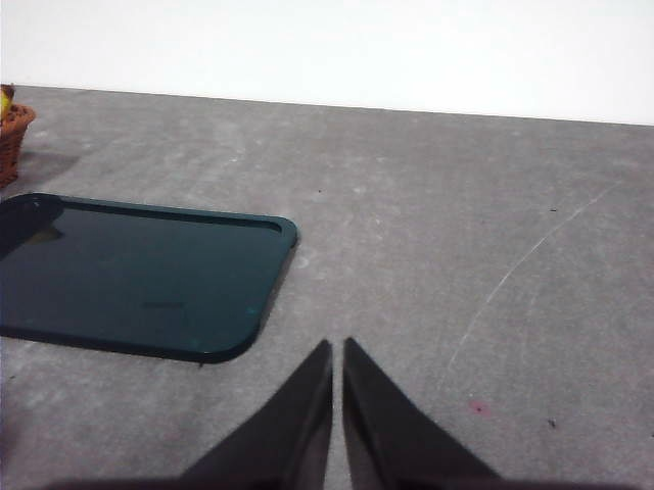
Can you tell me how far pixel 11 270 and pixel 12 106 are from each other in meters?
0.204

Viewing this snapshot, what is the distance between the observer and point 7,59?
739 mm

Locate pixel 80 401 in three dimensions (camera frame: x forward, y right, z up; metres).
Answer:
(0.247, -0.136, -0.084)

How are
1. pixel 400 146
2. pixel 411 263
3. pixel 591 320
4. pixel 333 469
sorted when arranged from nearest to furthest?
pixel 333 469 → pixel 591 320 → pixel 411 263 → pixel 400 146

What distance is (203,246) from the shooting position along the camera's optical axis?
369 mm

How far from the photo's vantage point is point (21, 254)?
0.354m

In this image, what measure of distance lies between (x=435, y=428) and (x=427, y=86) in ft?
2.141

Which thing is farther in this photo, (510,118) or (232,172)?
(510,118)

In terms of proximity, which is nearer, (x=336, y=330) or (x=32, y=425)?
(x=32, y=425)

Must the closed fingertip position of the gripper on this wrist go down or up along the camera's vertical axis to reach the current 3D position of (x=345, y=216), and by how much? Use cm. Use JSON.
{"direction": "up", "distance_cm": 5.4}

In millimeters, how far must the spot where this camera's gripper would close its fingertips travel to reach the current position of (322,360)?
17

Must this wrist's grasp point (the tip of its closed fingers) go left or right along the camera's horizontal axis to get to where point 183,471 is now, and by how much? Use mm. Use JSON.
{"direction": "left", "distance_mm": 72}

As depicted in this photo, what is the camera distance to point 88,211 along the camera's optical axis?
0.411m

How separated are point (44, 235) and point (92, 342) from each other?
151 mm

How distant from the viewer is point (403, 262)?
0.361m

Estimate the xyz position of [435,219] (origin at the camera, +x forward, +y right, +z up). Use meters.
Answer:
(0.419, 0.092, 0.022)

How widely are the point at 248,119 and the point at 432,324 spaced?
0.444 m

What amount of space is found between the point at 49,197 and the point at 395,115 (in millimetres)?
452

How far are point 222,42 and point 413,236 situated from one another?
465 mm

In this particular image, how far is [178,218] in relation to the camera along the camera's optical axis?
404 mm

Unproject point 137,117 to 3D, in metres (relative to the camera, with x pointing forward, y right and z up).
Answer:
(0.637, -0.272, 0.173)

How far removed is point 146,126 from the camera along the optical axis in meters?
0.610

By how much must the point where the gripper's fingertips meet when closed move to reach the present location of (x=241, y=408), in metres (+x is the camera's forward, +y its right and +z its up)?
(0.122, -0.051, -0.058)

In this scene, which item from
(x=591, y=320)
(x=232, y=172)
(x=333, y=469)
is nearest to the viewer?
(x=333, y=469)

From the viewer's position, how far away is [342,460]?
0.222 meters

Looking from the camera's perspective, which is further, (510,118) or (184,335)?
(510,118)

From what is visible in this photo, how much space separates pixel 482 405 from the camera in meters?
0.250
